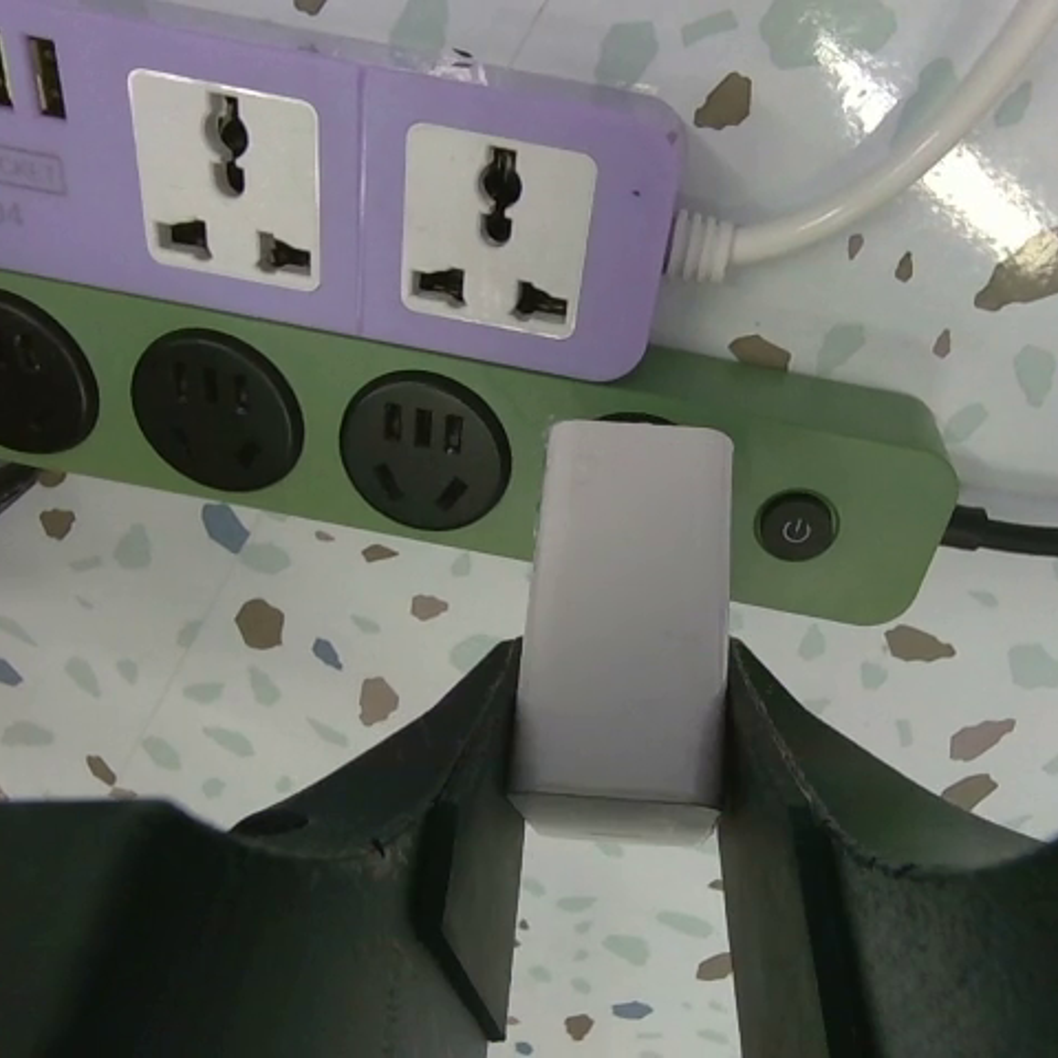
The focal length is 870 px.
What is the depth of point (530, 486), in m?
0.185
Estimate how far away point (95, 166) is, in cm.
15.6
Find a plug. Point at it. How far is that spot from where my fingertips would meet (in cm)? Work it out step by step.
Where the fingertips would meet: at (619, 647), depth ~ 14.9 cm
Plug: at (622, 552), depth ~ 13.2 cm
Forward = object depth - fingertip depth = 13.2 - 14.9 = -1.7 cm
Right of the fingertips ~ 0.1 cm
Down from the fingertips ~ -1.6 cm
Total distance = sqrt(forward**2 + right**2 + down**2) = sqrt((-1.7)**2 + 0.1**2 + (-1.6)**2) = 2.3 cm
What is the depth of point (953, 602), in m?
0.225
